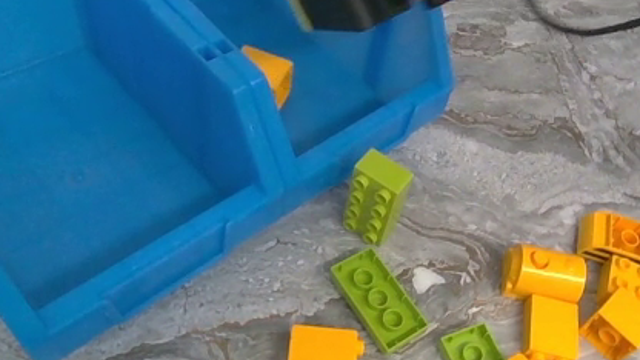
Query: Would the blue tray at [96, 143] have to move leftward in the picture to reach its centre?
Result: no
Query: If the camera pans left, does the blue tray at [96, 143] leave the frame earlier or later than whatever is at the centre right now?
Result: later
